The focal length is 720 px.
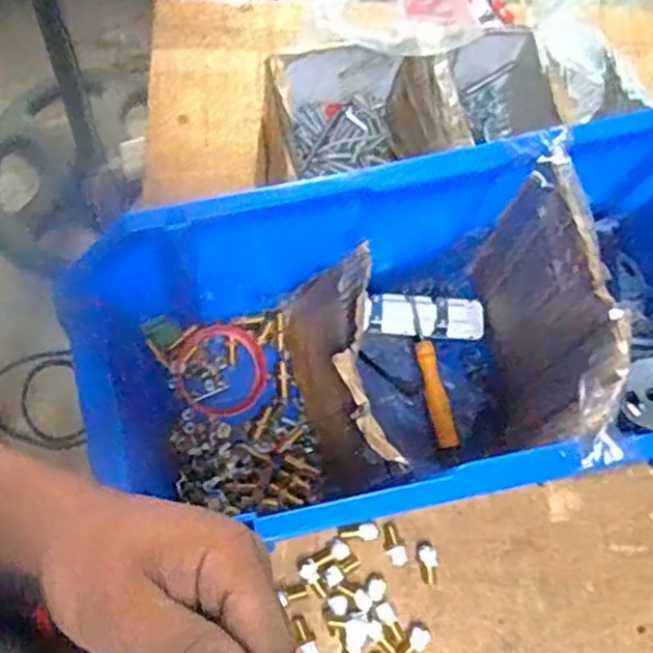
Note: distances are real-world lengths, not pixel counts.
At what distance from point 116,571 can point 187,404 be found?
29.7 cm

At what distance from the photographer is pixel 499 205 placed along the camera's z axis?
1.695 ft

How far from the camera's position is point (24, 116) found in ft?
4.902

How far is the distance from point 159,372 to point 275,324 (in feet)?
0.319

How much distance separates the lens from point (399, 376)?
562 millimetres

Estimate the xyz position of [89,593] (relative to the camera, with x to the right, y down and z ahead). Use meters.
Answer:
(-0.087, 0.098, 0.247)

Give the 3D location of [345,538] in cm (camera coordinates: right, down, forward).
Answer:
(1.2, 15.9, 53.1)

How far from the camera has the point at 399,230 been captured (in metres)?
0.510

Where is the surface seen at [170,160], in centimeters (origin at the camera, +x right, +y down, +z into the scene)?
(-14.1, -14.5, 63.3)

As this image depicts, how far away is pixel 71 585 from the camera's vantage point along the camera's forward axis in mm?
249

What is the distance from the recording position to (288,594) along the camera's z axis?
1.684 ft

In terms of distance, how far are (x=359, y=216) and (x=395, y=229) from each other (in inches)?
1.70

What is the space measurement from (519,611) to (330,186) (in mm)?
339

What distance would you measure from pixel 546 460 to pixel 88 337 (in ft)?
1.032

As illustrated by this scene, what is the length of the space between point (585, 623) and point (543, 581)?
40 mm

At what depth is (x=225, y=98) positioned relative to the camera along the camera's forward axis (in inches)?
25.20

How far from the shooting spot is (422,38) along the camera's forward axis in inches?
22.46

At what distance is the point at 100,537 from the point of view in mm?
259
